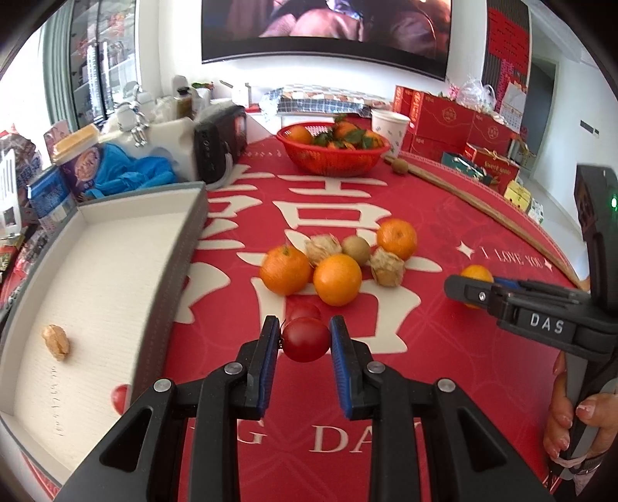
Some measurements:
camera-nearest of the spot at (103, 285) and the red cherry tomato near (306, 339):
the red cherry tomato near (306, 339)
the grey tray near (182, 247) observed depth:
16.6 cm
farther one between the spot at (178, 362) and the spot at (258, 221):
the spot at (258, 221)
the red cherry tomato near (306, 339) distance from the grey tray near (182, 247):
12.1 cm
camera depth of the spot at (420, 346):
14.6 cm
the spot at (399, 206) distance to camera:
27.1 cm
